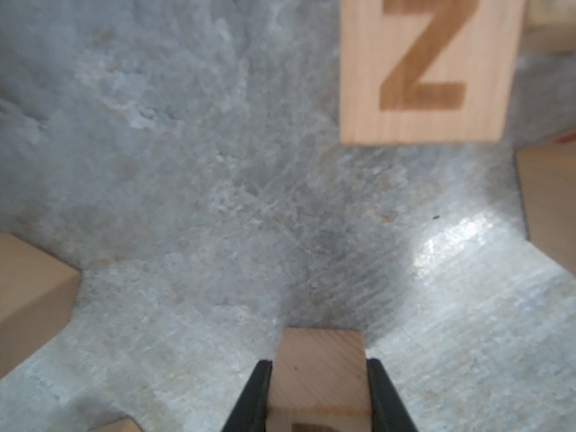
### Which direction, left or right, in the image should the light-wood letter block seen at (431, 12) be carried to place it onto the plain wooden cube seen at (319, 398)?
left

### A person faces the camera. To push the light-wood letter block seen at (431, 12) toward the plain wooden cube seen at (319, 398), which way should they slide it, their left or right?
right

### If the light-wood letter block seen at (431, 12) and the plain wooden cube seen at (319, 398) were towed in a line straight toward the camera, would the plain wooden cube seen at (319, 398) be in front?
no

